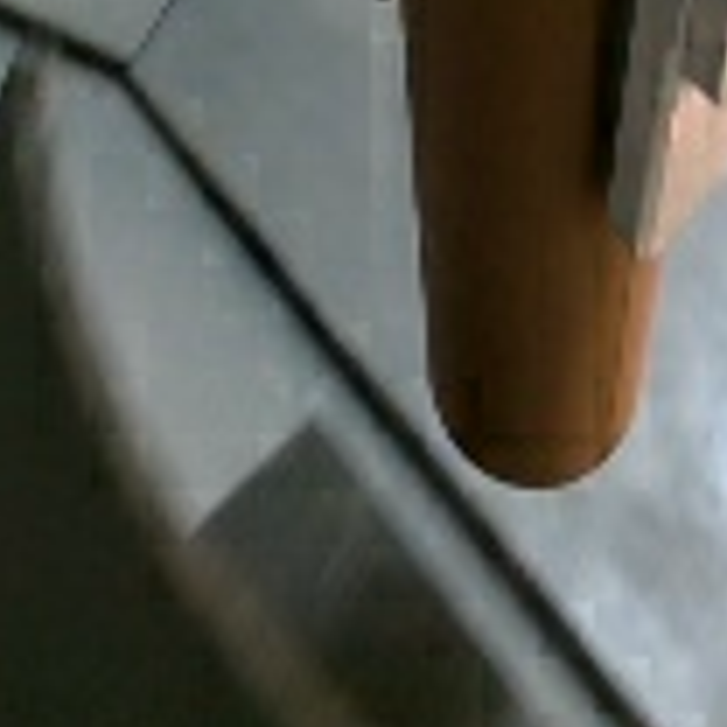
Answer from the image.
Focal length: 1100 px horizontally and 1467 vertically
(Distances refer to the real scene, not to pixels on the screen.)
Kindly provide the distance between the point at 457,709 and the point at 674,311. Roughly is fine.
Approximately 22cm.
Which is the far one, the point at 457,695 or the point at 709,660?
The point at 709,660.
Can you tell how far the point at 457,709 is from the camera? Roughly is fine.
Approximately 21cm.
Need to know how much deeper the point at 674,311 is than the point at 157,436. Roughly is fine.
Approximately 12cm.
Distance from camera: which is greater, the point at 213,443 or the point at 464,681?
The point at 213,443.
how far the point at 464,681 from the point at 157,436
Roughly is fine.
Approximately 11cm.
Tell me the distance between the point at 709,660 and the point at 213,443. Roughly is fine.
Approximately 16cm.
